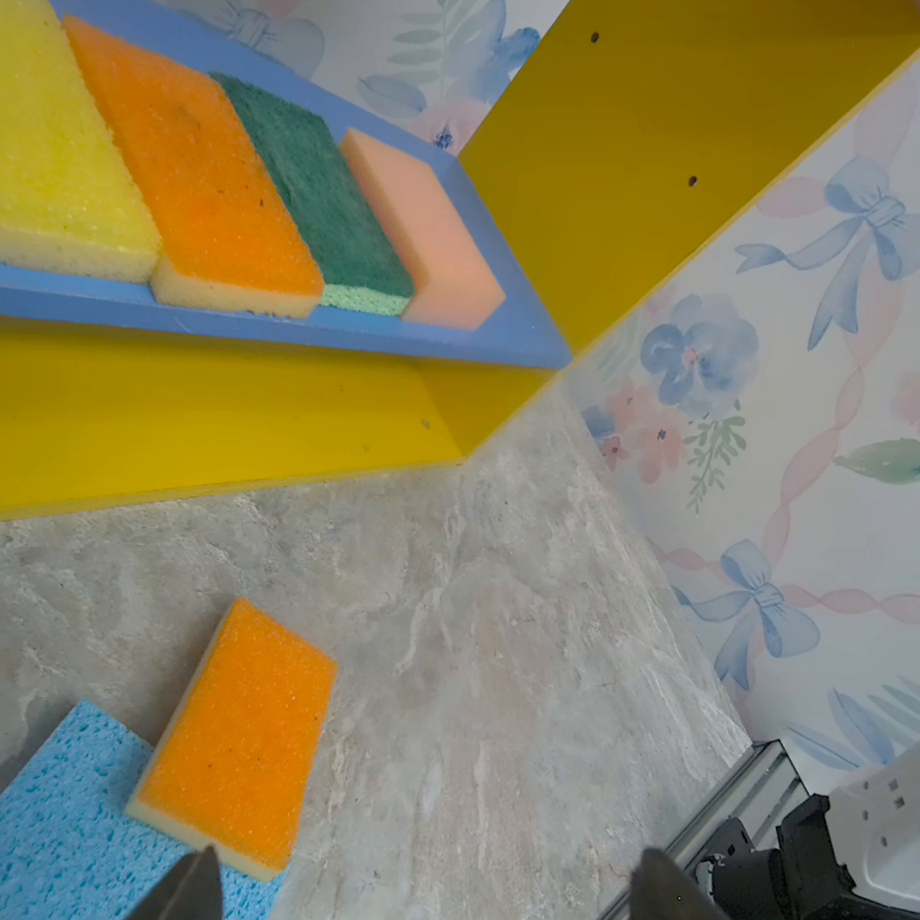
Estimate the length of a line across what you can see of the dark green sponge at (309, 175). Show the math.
Real size ≈ 12.0 cm
Edge pixels: (267, 91), (377, 313)
Apparent size = √((377 − 267)² + (313 − 91)²) = 248 px
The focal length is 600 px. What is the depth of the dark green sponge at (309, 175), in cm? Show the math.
Distance from the camera = focal length × real size / apparent size = 600 × 12.0 / 248 = 29.0 cm
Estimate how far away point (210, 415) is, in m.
0.38
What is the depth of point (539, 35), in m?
0.65
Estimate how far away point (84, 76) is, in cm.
22.5
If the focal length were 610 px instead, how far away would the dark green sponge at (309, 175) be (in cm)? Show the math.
Distance from the camera = focal length × real size / apparent size = 610 × 12.0 / 248 = 29.5 cm
